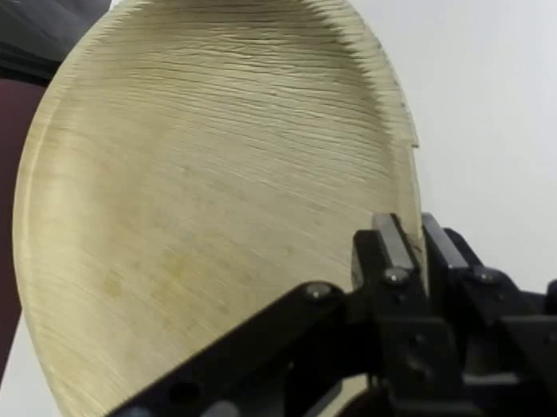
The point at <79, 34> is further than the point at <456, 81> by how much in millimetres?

1015

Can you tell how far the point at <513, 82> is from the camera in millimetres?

303

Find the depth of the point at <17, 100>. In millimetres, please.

670

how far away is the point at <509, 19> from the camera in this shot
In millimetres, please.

306

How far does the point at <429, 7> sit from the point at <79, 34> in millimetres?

1198

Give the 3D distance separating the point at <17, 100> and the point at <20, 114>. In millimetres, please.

17

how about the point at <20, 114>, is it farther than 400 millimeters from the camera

yes

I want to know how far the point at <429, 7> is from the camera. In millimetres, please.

335

